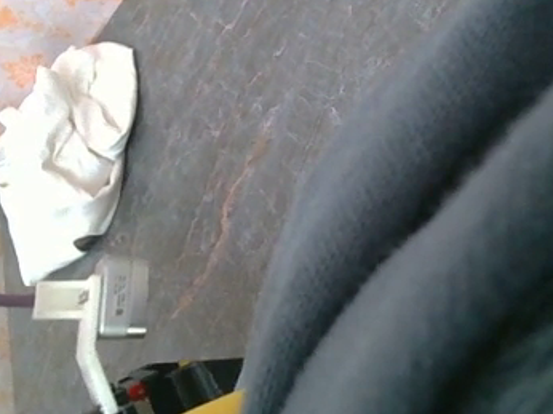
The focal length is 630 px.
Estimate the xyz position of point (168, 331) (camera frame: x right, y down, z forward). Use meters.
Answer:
(-0.083, 0.096, 0.504)

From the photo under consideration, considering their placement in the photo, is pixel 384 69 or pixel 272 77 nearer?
pixel 384 69

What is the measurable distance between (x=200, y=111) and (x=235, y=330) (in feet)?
0.557

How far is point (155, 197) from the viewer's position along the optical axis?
1.755ft

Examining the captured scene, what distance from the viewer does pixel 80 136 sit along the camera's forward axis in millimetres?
555

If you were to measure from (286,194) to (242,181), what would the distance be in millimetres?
49

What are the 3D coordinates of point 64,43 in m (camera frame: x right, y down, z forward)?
(-0.221, -0.172, 0.667)

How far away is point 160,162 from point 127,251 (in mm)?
90

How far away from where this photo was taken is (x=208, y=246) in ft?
1.542

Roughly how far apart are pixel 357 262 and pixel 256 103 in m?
0.380

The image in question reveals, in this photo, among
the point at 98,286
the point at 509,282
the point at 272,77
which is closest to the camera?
the point at 509,282

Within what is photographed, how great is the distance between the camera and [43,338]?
2.302 ft

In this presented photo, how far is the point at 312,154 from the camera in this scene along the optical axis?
1.270 feet

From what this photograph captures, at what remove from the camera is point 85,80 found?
0.573 metres

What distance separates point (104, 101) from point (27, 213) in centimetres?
14.9

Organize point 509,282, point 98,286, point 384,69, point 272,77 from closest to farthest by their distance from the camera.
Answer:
1. point 509,282
2. point 98,286
3. point 384,69
4. point 272,77

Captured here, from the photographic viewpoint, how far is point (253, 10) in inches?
17.54

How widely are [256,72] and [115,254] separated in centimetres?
24.0

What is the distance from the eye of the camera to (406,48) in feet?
1.090

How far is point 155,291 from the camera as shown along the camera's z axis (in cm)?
52.4

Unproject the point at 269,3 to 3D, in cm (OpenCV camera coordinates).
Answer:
(-0.5, -14.2, 43.1)

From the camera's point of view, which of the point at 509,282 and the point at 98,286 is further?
the point at 98,286

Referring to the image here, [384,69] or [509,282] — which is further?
[384,69]
